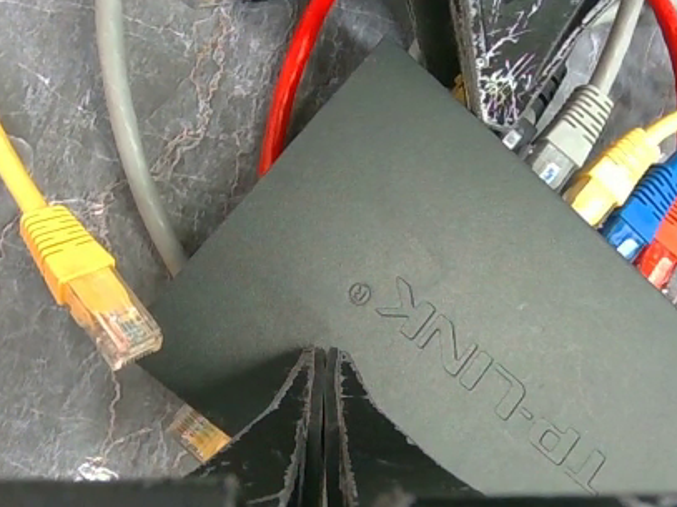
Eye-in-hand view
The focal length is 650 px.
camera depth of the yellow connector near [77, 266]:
14 cm
